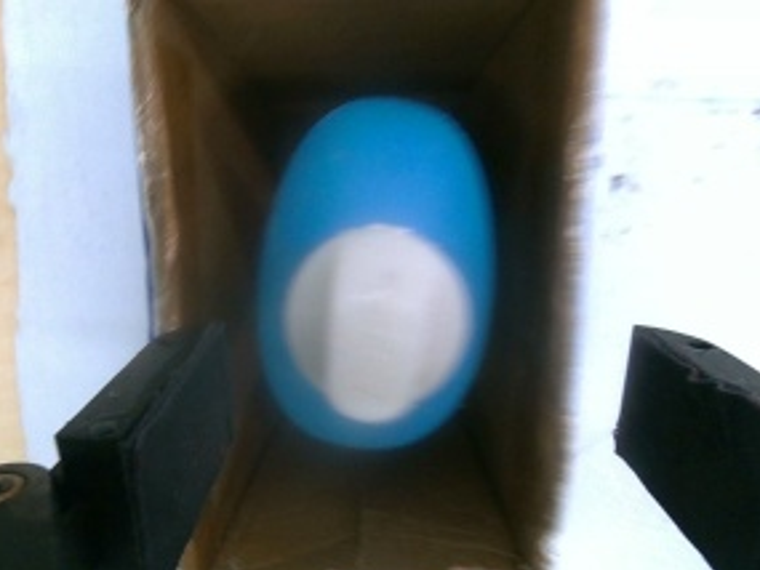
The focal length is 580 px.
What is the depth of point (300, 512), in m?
0.175
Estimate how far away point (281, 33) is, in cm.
17.1
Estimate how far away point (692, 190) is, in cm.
28.8
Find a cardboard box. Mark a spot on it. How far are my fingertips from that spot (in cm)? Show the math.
Where the fingertips would meet: at (418, 353), depth ≈ 11.2 cm
Cardboard box: at (422, 518), depth ≈ 17.0 cm
Forward = object depth − fingertip depth = 17.0 − 11.2 = 5.8 cm
Right of the fingertips ≈ 0.7 cm
Down from the fingertips ≈ 5.2 cm
Straight-line distance = √(forward² + right² + down²) = √(5.8² + 0.7² + 5.2²) = 7.8 cm
